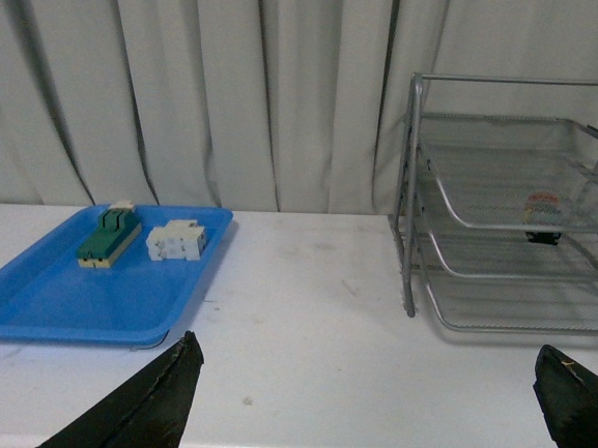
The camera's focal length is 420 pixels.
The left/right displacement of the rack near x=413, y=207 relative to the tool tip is 11 centimetres right.
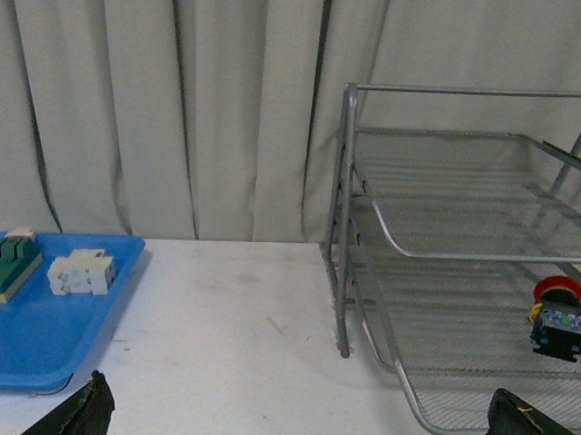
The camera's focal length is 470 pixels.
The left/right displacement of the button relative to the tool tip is 24 centimetres right.
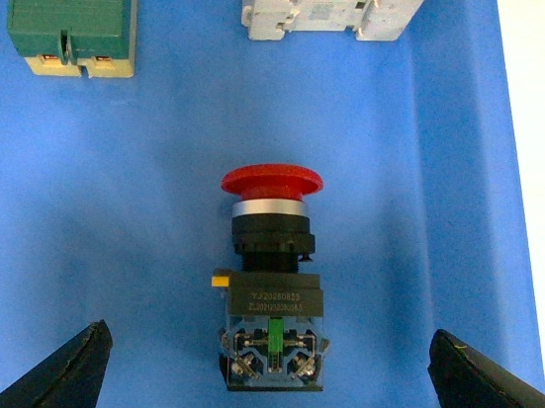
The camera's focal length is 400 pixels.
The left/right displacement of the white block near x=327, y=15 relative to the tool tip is 4 centimetres right.
